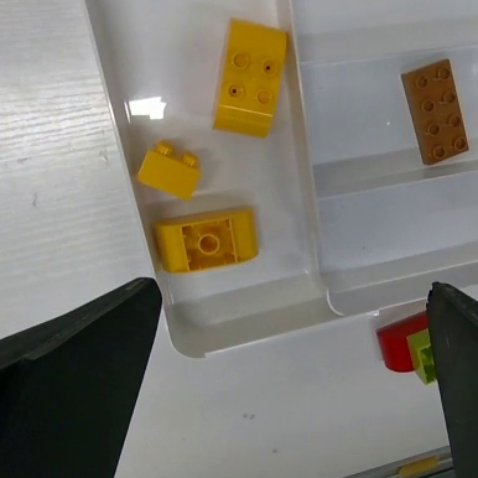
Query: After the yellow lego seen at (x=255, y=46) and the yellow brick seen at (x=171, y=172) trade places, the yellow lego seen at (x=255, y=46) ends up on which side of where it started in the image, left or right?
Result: left
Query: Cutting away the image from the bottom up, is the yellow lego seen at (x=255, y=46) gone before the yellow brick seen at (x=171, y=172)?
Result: no
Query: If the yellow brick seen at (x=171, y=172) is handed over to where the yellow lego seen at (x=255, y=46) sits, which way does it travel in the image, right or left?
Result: right
